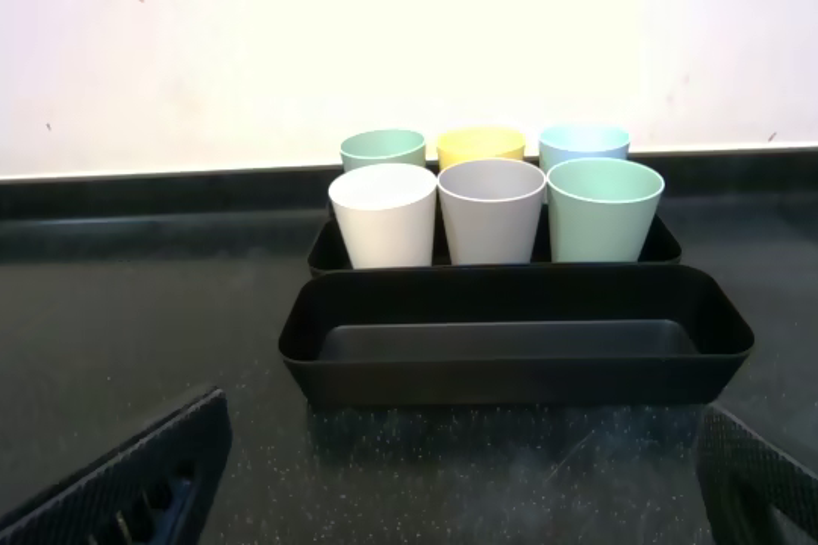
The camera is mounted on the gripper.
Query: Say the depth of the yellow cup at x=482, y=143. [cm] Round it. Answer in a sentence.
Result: In this image, the depth of the yellow cup at x=482, y=143 is roughly 42 centimetres.
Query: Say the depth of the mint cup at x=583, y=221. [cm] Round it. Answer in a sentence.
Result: In this image, the depth of the mint cup at x=583, y=221 is roughly 31 centimetres.
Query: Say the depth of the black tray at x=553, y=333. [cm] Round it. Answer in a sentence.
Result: In this image, the depth of the black tray at x=553, y=333 is roughly 33 centimetres.
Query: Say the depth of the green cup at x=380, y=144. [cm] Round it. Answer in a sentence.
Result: In this image, the depth of the green cup at x=380, y=144 is roughly 42 centimetres.
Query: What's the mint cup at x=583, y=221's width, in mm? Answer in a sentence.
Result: To fit around the mint cup at x=583, y=221, the fingers should spread 65 millimetres.
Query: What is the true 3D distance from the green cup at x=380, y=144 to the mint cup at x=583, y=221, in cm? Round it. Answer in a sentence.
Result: The estimated distance from the mint cup at x=583, y=221 to the green cup at x=380, y=144 is 20 centimetres.
